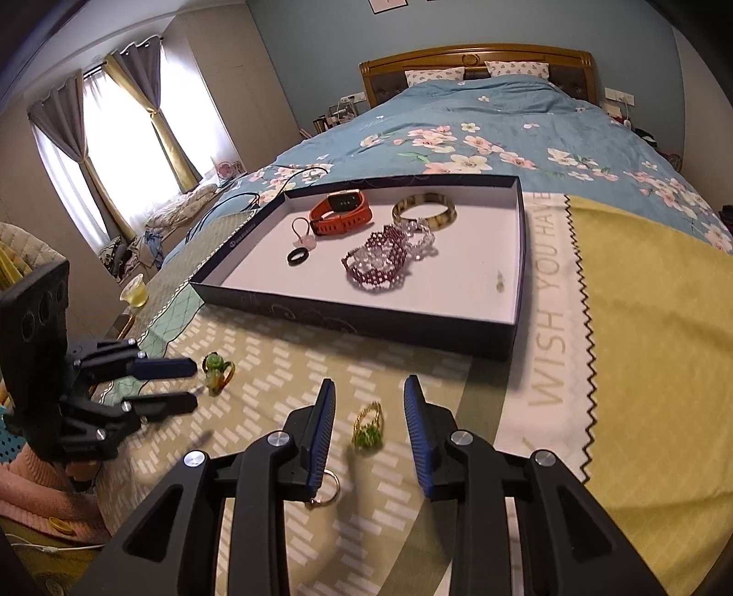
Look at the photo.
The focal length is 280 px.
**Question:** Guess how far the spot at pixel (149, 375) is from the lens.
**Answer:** 6.5in

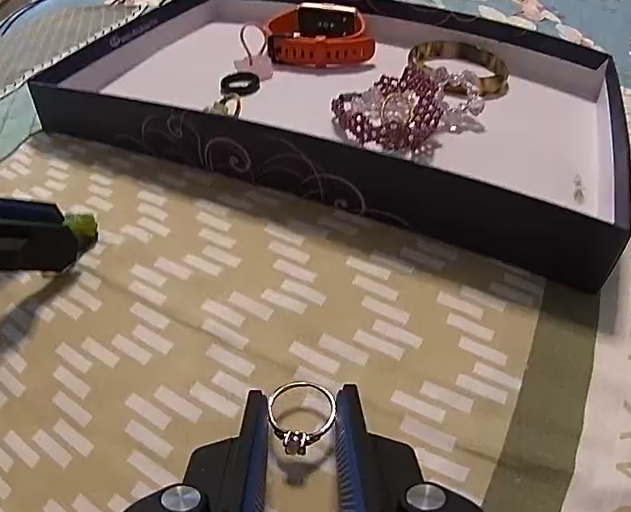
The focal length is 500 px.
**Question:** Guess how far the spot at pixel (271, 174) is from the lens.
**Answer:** 7.9in

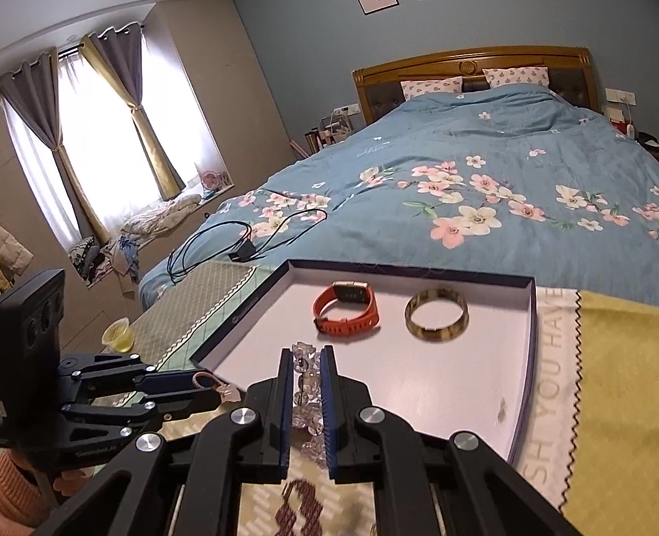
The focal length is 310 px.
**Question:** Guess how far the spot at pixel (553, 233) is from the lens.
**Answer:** 17.4in

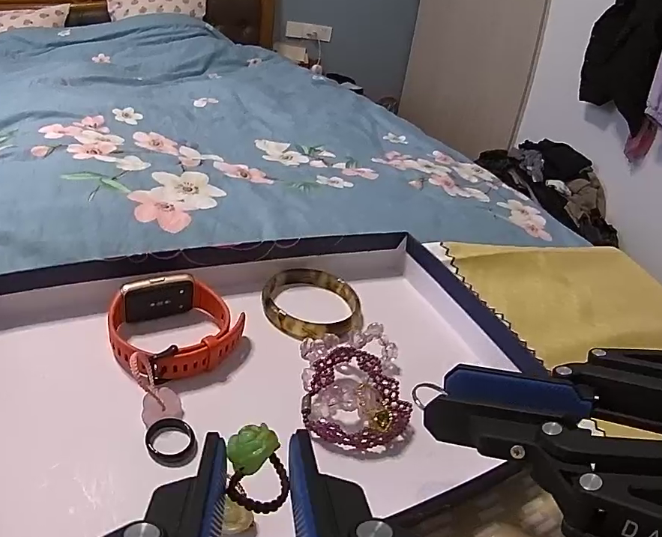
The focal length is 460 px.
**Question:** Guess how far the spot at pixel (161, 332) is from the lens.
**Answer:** 9.5in

